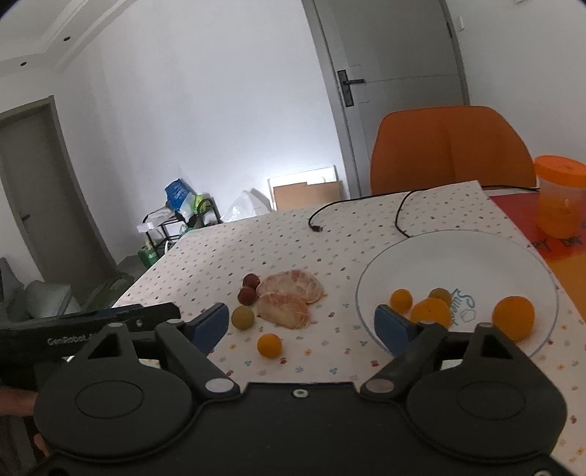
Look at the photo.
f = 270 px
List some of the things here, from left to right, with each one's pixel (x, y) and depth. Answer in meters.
- blue plastic bag: [181, 199], 1.821 m
- green round fruit: [243, 317], 0.300 m
- white plastic bag: [246, 205], 1.708 m
- dark red round fruit: [247, 296], 0.340 m
- dark red round fruit: [252, 280], 0.362 m
- small orange fruit: [269, 345], 0.253 m
- cardboard box: [301, 195], 1.766 m
- gray door: [393, 55], 1.279 m
- small orange fruit: [401, 301], 0.253 m
- orange chair: [415, 149], 0.647 m
- small orange fruit: [433, 309], 0.214 m
- small orange fruit: [442, 294], 0.234 m
- white plate: [479, 270], 0.264 m
- small orange fruit: [514, 316], 0.171 m

